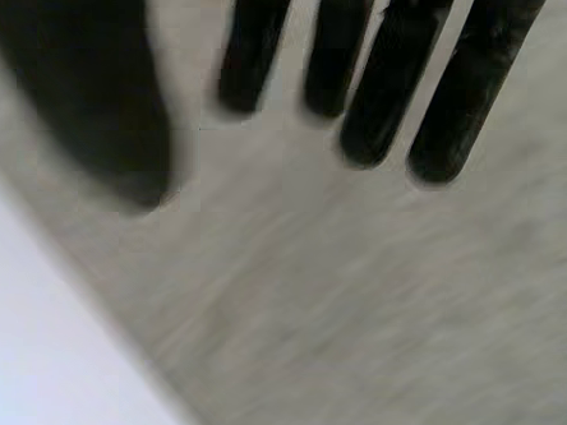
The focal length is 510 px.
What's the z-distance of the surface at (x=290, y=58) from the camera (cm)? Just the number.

59.2

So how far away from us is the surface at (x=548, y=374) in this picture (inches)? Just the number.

18.8

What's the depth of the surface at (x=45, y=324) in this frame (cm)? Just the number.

52.3

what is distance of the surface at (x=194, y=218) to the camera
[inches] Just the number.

23.8

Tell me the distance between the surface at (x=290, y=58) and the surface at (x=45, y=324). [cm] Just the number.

40.1

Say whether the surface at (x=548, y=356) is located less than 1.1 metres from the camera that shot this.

yep

